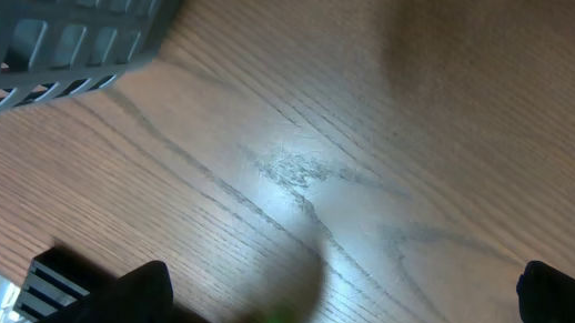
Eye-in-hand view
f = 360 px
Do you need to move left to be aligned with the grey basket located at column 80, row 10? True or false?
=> true
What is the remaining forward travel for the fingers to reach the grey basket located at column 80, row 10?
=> 0.099 m
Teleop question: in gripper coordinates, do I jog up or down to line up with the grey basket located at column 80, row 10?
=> up
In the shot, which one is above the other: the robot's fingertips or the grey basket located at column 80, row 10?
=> the grey basket located at column 80, row 10
